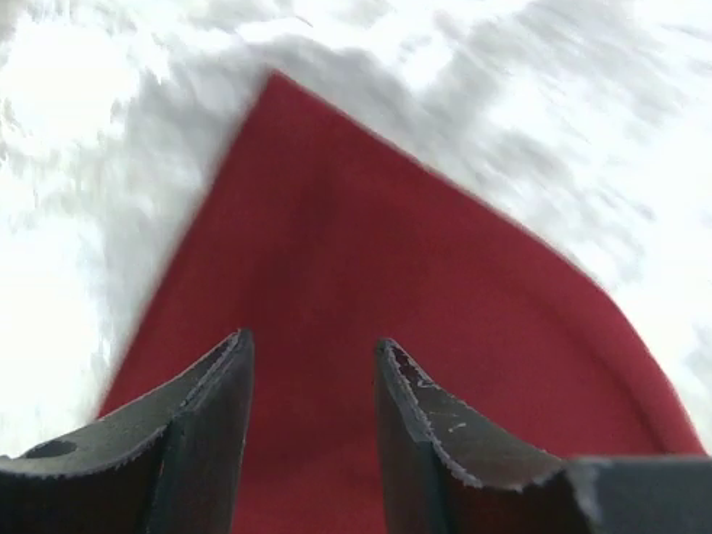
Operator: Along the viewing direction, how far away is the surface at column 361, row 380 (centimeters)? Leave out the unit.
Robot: 20.0
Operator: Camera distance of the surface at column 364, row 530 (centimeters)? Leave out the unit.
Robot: 21.7
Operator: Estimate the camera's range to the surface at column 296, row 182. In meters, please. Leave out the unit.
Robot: 0.178
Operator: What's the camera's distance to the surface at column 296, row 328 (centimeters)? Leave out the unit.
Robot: 18.8
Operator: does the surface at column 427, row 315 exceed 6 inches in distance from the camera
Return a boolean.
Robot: True
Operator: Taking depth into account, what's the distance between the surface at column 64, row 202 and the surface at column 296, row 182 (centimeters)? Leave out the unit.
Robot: 6.8
